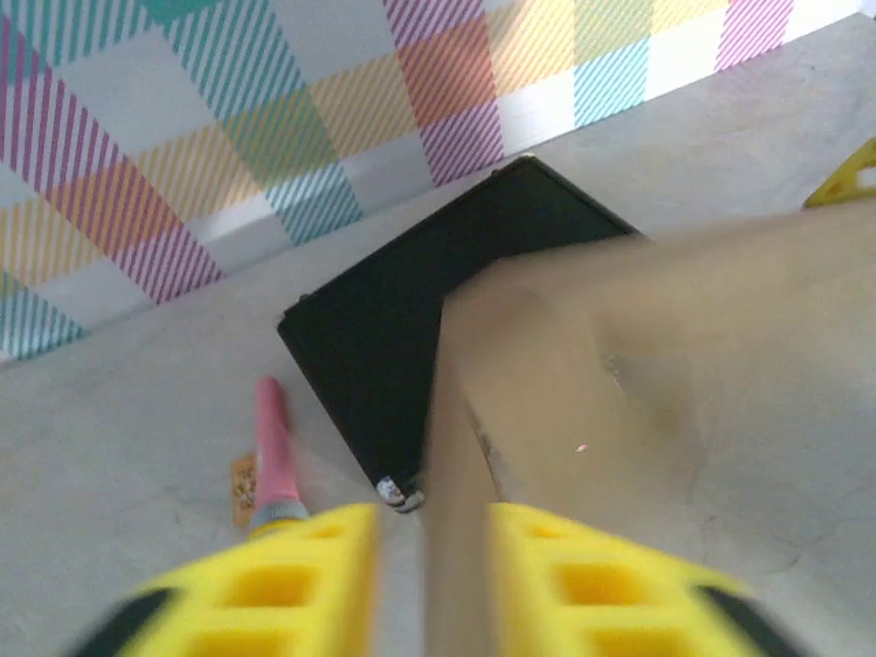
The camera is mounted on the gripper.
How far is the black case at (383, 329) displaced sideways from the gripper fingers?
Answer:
3.8 cm to the left
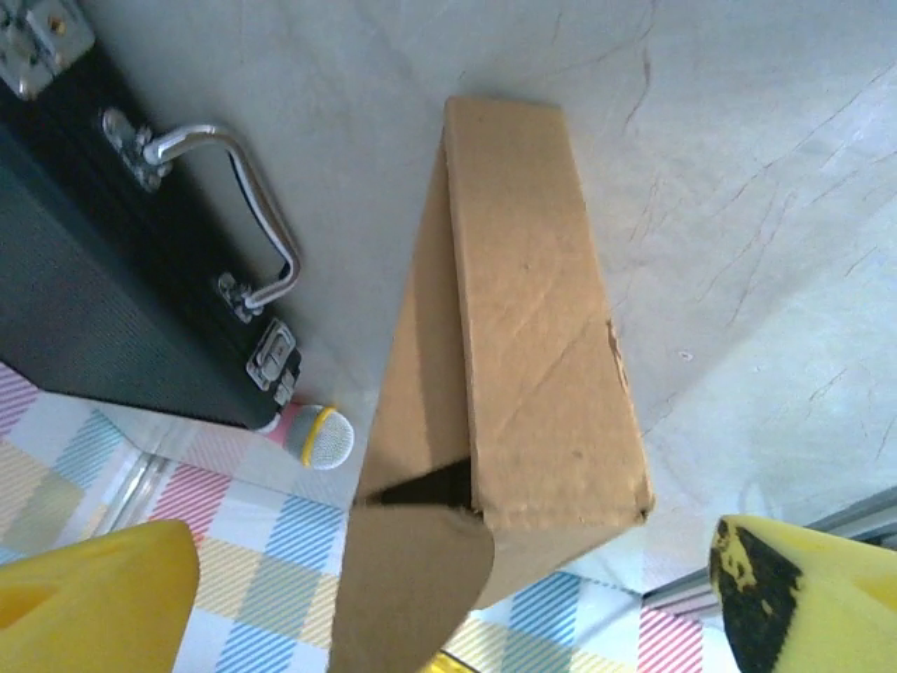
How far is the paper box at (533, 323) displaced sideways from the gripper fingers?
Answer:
2.0 cm to the right
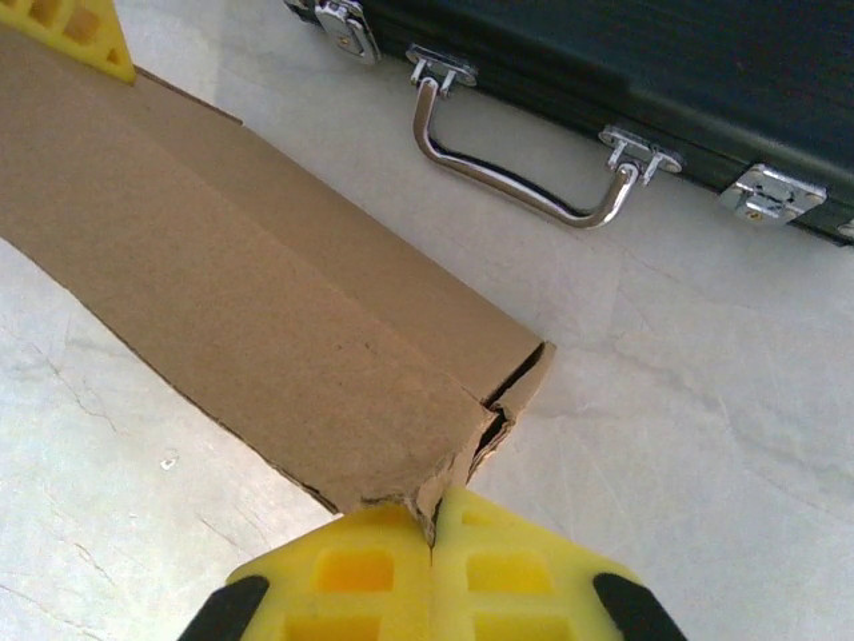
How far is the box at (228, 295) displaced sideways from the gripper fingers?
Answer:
4.1 cm to the left
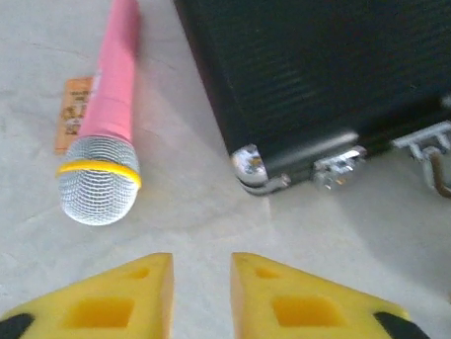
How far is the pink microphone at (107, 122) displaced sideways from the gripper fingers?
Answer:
6.0 cm to the left
